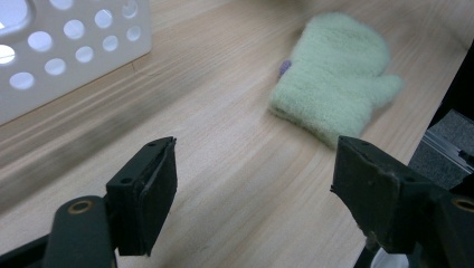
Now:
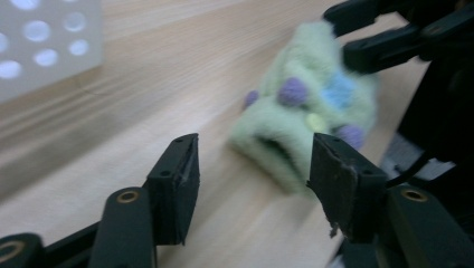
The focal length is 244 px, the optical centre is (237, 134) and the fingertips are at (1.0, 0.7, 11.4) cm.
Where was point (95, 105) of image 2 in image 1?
[149, 83]
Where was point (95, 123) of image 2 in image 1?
[151, 97]
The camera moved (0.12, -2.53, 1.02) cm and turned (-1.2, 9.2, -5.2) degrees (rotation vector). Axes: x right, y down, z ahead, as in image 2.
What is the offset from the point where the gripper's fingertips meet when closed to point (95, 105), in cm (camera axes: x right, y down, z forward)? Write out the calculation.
In image 1: (149, 83)
Lens distortion: small
With the camera's turn undone = (149, 83) rotated by (1.2, -9.2, 5.2) degrees = (107, 63)
Parallax in y = 63 - 105 = -42 px
Pixels from centre = 63 - 134 = -71 px
Depth = (focal length * move down - pixels from centre * move ahead) / parallax = (244 * (-2.53) - (-71) * 1.02) / (-42) = (-617.32 - (-72.42)) / (-42) = -544.9 / (-42) = 13.0 cm
Right of the camera = (x - centre x) * depth / focal length = (95 - 237) * 13.0 / 244 = -7.6 cm
Down from the camera = (y - centre y) * depth / focal length = (105 - 134) * 13.0 / 244 = -1.5 cm
From the fingertips = (right, down, depth) - fingertips = (-7.6, -1.5, 13.0) - (1.0, 0.7, 11.4) = (-8.6, -2.2, 1.6) cm
If I closed now, would that point be between the fingertips? no
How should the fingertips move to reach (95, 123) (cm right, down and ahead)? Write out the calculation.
In image 1: (151, 97)
Lens distortion: small
With the camera's turn undone = (151, 97) rotated by (1.2, -9.2, 5.2) degrees = (108, 79)
Parallax in y = 79 - 123 = -44 px
Pixels from centre = 79 - 134 = -55 px
Depth = (focal length * move down - pixels from centre * move ahead) / parallax = (244 * (-2.53) - (-55) * 1.02) / (-44) = (-617.32 - (-56.1)) / (-44) = -561.22 / (-44) = 12.8 cm
Right of the camera = (x - centre x) * depth / focal length = (95 - 237) * 12.8 / 244 = -7.4 cm
Down from the camera = (y - centre y) * depth / focal length = (123 - 134) * 12.8 / 244 = -0.6 cm
From the fingertips = (right, down, depth) - fingertips = (-7.4, -0.6, 12.8) - (1.0, 0.7, 11.4) = (-8.4, -1.3, 1.4) cm
If I closed now, would that point be between the fingertips? no
